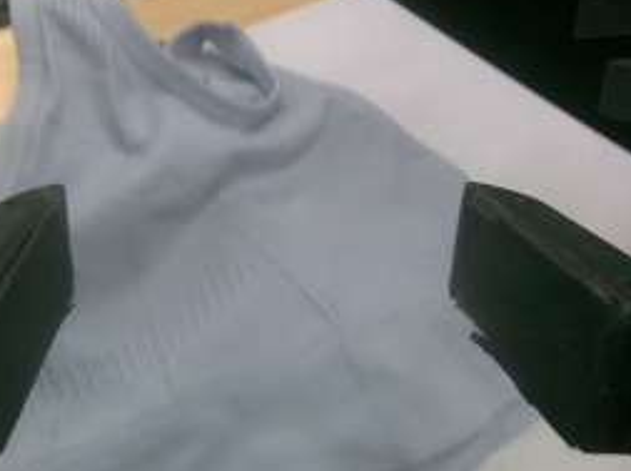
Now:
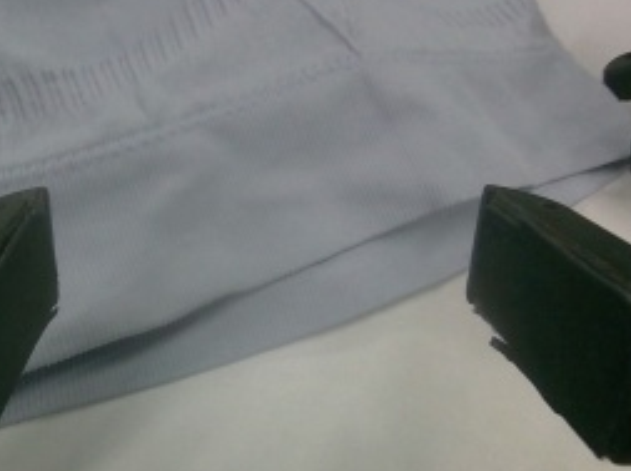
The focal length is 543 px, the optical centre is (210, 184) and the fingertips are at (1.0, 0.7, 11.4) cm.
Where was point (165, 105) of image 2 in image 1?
[187, 383]
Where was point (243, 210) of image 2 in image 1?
[249, 468]
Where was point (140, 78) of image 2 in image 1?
[168, 358]
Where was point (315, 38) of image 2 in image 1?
[304, 314]
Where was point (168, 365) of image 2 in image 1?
out of view
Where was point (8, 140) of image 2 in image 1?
[67, 424]
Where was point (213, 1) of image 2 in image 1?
[224, 283]
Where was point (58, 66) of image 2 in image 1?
[104, 351]
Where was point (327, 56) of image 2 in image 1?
[314, 330]
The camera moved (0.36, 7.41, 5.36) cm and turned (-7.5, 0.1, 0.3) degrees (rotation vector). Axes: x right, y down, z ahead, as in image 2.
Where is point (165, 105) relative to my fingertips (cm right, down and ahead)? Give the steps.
Match in image 1: (187, 383)
Lens distortion: small
Corrected for the turn = (187, 383) rotated by (7.5, -0.1, -0.3) degrees = (188, 306)
Shift in y = 306 - 105 = 201 px
Pixels from centre = 306 - 184 = 122 px
Depth = (focal length · move down - pixels from centre · move ahead) / shift = (543 · 7.41 - 122 · 5.36) / 201 = (4023.63 - 653.92) / 201 = 3369.71 / 201 = 16.8 cm
Right of the camera = (x - centre x) · depth / focal length = (165 - 210) · 16.8 / 543 = -1.4 cm
Down from the camera = (y - centre y) · depth / focal length = (105 - 184) · 16.8 / 543 = -2.4 cm
Offset = (right, down, depth) - fingertips = (-1.4, -2.4, 16.8) - (1.0, 0.7, 11.4) = (-2.4, -3.1, 5.4) cm
Would the fingertips close on that exact spot? no
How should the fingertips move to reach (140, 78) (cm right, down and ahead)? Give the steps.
Match in image 1: (168, 358)
Lens distortion: small
Corrected for the turn = (168, 358) rotated by (7.5, -0.1, -0.3) degrees = (169, 283)
Shift in y = 283 - 78 = 205 px
Pixels from centre = 283 - 184 = 99 px
Depth = (focal length · move down - pixels from centre · move ahead) / shift = (543 · 7.41 - 99 · 5.36) / 205 = (4023.63 - 530.64) / 205 = 3492.99 / 205 = 17.0 cm
Right of the camera = (x - centre x) · depth / focal length = (140 - 210) · 17.0 / 543 = -2.2 cm
Down from the camera = (y - centre y) · depth / focal length = (78 - 184) · 17.0 / 543 = -3.3 cm
Offset = (right, down, depth) - fingertips = (-2.2, -3.3, 17.0) - (1.0, 0.7, 11.4) = (-3.2, -4.0, 5.6) cm
Would the fingertips close on that exact spot? no
